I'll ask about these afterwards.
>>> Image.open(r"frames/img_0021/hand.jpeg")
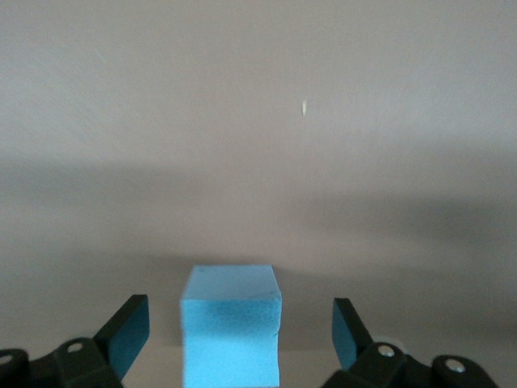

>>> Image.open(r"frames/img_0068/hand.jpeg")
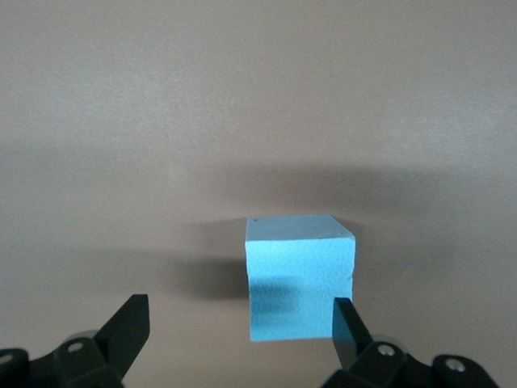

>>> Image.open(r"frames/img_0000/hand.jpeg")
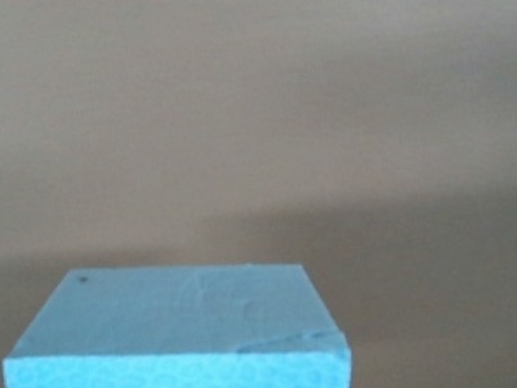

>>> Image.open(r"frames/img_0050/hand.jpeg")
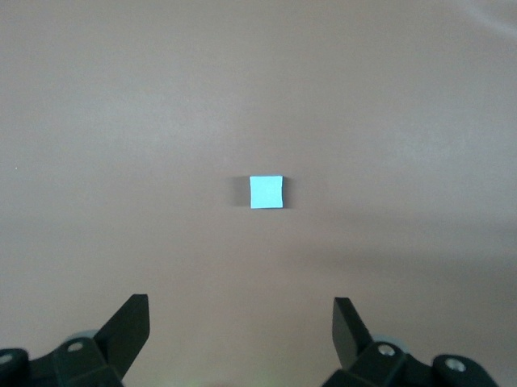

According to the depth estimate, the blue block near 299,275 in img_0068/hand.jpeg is 16.4 centimetres from the camera.
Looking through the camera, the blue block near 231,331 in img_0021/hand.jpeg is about 18.1 centimetres away.
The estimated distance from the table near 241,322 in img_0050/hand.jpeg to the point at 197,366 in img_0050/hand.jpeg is 14.2 centimetres.
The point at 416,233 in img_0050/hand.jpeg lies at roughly 64.8 centimetres from the camera.
